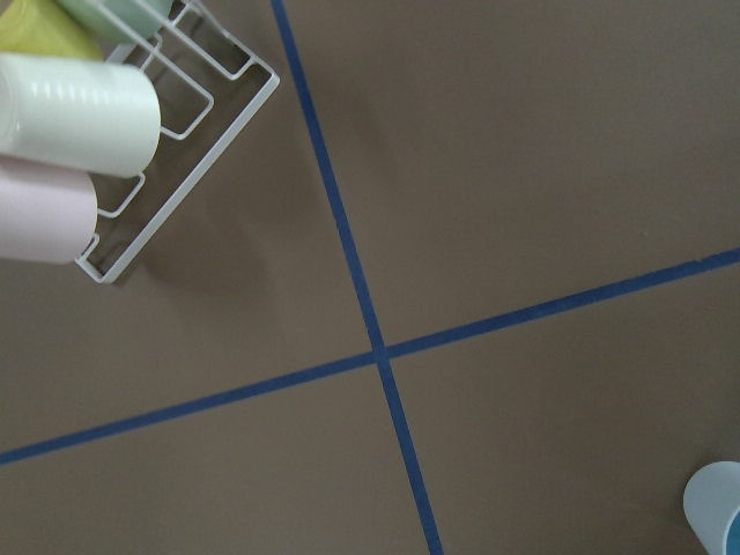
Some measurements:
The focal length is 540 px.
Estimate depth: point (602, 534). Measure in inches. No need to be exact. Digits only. 15
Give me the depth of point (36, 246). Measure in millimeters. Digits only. 344
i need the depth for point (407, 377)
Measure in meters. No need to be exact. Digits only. 0.40
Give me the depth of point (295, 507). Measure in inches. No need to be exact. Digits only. 16
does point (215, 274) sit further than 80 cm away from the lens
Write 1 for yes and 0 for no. 0
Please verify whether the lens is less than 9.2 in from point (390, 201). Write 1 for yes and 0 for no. 0
